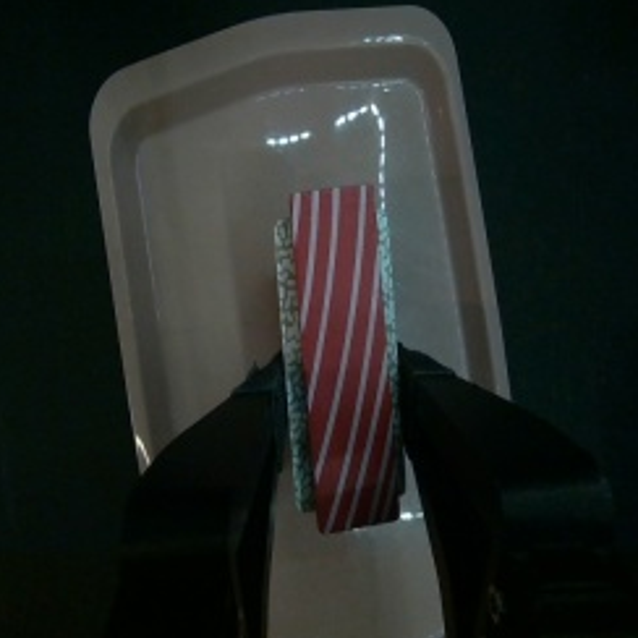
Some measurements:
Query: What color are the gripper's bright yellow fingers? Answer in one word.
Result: Black
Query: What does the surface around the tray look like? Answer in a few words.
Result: A plain, very dark surface
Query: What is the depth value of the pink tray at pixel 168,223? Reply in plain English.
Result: Looks like 17.4 centimeters.
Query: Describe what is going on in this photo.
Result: A dark gripper holds a red block-like item with white stripes and speckled sides, which looks like a toy piece of sushi. Below it is a pale, shiny tray with rounded corners. The lighting is dim and the area around the tray is very dark.
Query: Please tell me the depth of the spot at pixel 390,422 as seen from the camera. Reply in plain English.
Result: 11.7 centimeters or so.
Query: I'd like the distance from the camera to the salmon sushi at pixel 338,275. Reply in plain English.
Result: 11.5 centimeters or so.
